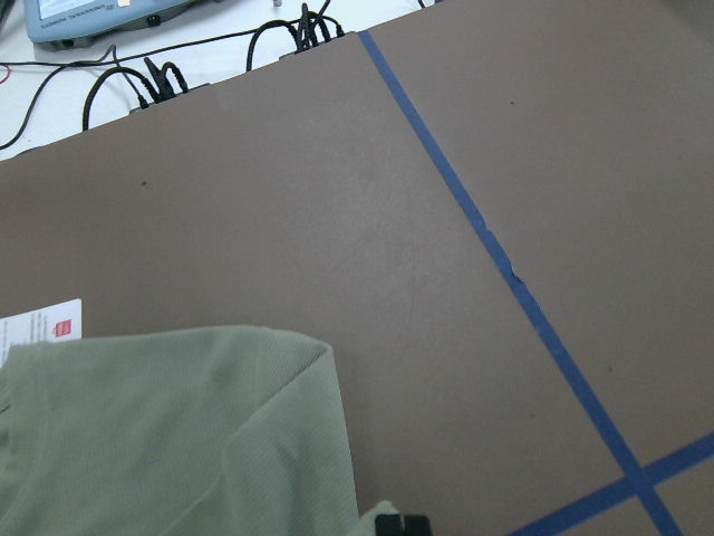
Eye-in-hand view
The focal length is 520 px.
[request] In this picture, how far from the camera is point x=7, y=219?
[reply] 39.8 centimeters
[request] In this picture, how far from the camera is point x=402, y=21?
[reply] 46.6 centimeters
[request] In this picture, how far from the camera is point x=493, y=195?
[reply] 37.0 centimeters
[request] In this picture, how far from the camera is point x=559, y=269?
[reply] 33.8 centimeters
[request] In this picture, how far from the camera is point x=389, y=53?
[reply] 44.8 centimeters
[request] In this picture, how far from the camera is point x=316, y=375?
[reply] 30.6 centimeters
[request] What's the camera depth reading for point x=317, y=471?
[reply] 28.1 centimeters
